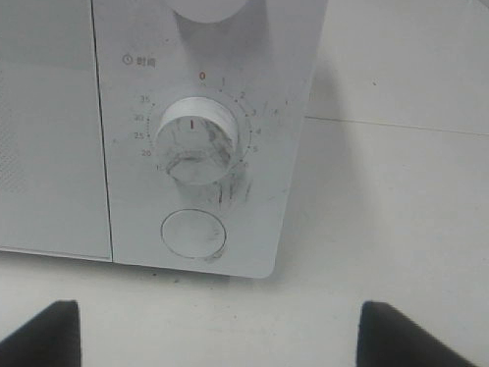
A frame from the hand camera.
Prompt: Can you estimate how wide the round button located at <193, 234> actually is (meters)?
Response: 0.035

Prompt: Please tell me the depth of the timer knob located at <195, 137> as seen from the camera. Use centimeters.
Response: 21.2

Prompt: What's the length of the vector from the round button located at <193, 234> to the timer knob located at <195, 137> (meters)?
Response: 0.072

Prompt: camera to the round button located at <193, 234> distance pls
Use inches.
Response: 10.6

